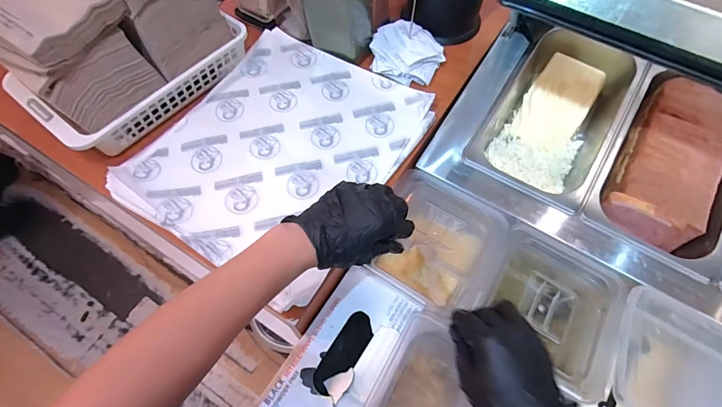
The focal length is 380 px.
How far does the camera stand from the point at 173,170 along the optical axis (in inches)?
20.14

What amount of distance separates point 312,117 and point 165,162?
8.25 inches

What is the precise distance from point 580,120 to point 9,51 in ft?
2.552

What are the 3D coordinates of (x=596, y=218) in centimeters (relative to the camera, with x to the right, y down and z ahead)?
(31.0, 2.0, 50.6)

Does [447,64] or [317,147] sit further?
[447,64]

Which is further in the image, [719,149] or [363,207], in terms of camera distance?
[719,149]

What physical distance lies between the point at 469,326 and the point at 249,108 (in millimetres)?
422

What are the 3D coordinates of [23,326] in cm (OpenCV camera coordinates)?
(-107.7, 39.2, 122.6)

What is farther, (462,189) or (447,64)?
(447,64)

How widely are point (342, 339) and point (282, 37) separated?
0.479m

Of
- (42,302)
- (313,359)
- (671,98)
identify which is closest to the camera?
(313,359)

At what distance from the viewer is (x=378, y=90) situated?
0.583 meters

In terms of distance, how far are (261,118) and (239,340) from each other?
35.67 inches

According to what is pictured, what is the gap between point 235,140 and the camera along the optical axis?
537mm

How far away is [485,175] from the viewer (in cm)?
54.7

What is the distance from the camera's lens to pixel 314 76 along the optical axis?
1.971ft

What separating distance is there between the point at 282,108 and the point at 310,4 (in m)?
0.154

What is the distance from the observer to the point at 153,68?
1.792 feet

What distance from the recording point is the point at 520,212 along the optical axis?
0.526 metres

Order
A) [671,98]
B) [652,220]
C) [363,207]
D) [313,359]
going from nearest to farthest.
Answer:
[363,207]
[313,359]
[652,220]
[671,98]

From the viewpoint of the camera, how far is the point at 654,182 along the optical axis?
510 mm

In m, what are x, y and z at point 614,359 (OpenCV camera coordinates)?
(0.281, 0.173, 0.426)

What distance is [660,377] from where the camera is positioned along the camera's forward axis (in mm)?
491
